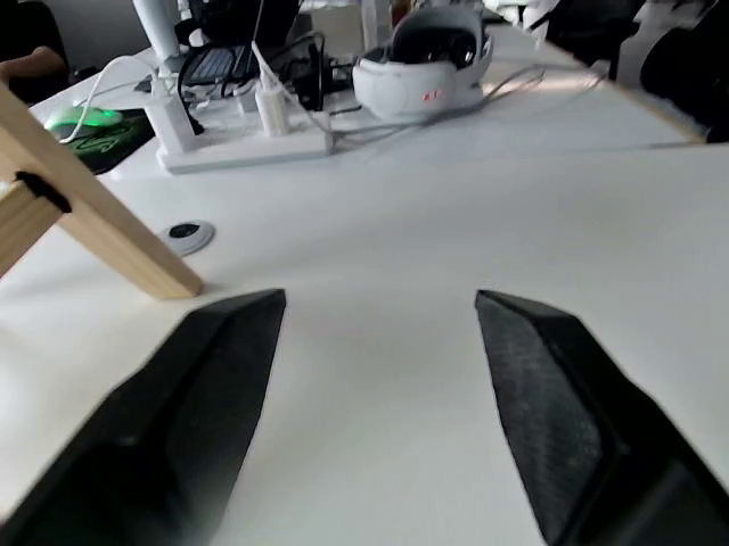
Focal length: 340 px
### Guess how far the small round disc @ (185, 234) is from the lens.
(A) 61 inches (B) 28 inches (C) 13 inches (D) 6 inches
C

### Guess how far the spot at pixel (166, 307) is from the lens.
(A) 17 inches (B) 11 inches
B

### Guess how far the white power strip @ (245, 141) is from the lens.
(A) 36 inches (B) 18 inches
B

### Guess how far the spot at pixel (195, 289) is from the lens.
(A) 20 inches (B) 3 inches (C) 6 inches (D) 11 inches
D

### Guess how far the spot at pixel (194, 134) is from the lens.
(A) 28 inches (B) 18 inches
B

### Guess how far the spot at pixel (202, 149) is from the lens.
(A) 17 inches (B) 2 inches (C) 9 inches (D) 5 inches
A

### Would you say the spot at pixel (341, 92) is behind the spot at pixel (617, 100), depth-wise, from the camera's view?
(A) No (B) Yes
B

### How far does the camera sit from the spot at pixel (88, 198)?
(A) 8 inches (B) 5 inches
A

